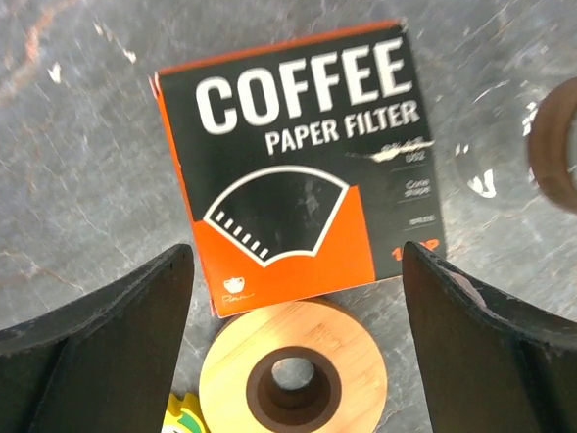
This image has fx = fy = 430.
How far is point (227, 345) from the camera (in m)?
0.26
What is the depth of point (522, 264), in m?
0.29
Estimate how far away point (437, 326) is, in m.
0.11
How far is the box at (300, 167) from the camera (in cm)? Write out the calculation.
Physical size ~ 12.9 cm
Opposite edges: (184, 195), (431, 136)
Size in the image = sqrt((431 - 184)**2 + (195 - 136)**2) = 254 px
Depth = focal length * physical size / size in the image = 430 * 12.9 / 254 = 21.8 cm
